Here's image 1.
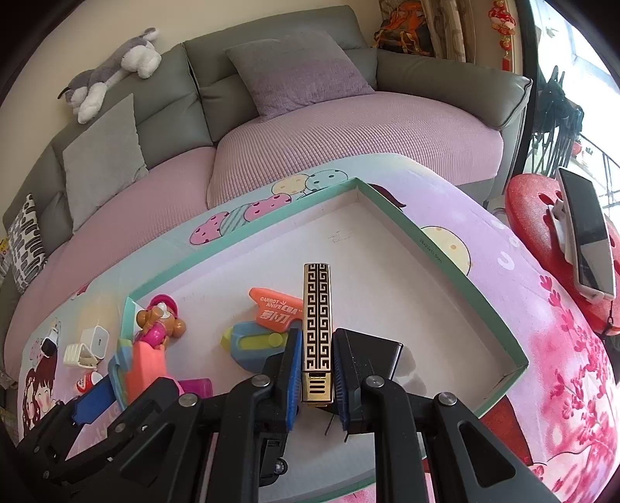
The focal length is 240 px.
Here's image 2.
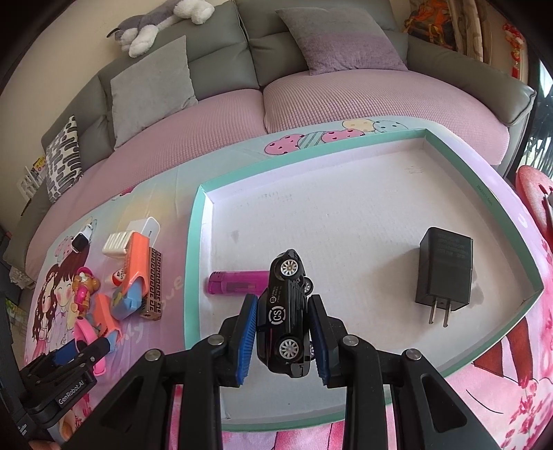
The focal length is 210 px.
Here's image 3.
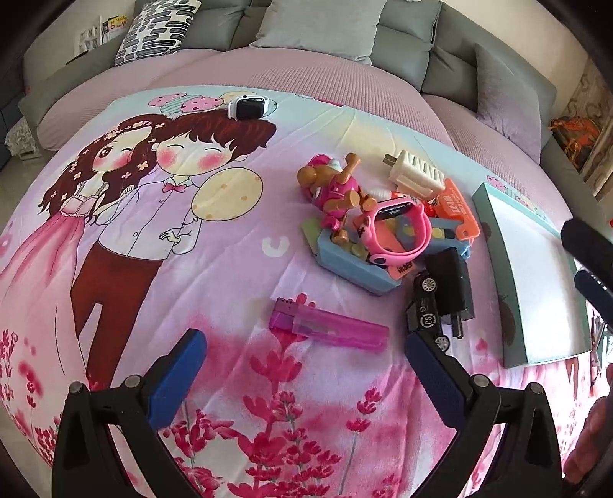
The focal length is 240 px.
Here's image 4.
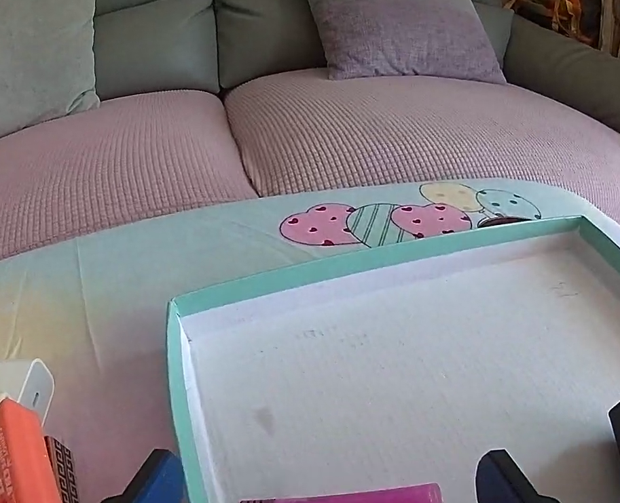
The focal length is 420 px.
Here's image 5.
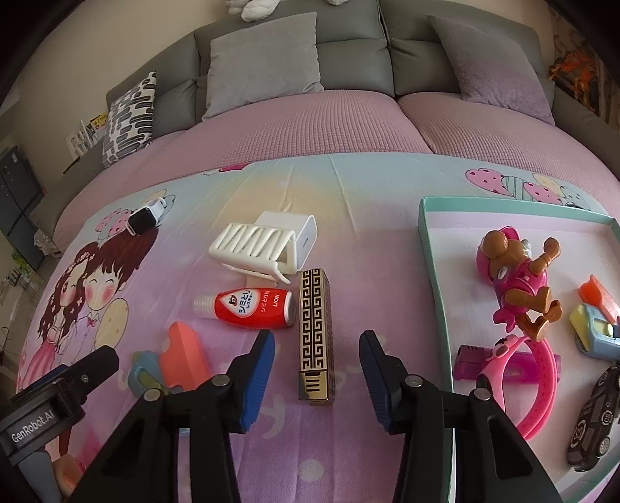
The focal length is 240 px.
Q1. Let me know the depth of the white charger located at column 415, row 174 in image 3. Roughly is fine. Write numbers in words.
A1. nineteen centimetres

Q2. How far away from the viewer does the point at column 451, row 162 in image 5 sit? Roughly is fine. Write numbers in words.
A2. twenty-three centimetres

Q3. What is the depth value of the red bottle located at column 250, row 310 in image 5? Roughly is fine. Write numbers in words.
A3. fourteen centimetres

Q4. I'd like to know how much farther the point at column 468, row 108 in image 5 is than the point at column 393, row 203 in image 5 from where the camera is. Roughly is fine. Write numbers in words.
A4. eighteen centimetres

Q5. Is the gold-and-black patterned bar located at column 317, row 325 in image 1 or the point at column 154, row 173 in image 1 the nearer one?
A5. the gold-and-black patterned bar located at column 317, row 325 in image 1

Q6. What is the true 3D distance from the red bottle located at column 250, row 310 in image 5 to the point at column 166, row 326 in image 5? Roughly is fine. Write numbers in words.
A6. nine centimetres

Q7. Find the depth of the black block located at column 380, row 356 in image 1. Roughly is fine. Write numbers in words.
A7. twelve centimetres

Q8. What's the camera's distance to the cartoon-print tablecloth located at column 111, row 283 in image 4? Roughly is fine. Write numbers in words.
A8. twenty-six centimetres

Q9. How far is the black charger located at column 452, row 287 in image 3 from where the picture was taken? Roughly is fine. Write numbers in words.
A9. fourteen centimetres

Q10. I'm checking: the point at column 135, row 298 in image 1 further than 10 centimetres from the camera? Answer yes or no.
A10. yes

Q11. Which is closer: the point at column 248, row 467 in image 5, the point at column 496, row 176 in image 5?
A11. the point at column 248, row 467 in image 5

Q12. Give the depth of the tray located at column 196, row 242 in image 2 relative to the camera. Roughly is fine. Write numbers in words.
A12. nineteen centimetres

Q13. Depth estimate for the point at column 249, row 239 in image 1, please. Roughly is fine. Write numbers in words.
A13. twenty-three centimetres

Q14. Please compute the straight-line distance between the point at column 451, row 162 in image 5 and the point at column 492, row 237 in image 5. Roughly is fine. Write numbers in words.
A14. eighteen centimetres

